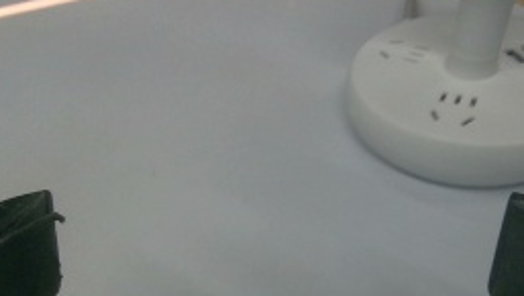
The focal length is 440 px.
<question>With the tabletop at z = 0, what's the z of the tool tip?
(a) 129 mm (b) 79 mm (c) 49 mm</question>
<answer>b</answer>
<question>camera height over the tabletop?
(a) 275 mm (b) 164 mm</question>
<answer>b</answer>
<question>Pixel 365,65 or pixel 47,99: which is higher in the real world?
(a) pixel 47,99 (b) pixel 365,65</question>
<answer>b</answer>
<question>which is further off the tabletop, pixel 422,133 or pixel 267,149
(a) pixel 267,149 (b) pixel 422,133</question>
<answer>b</answer>
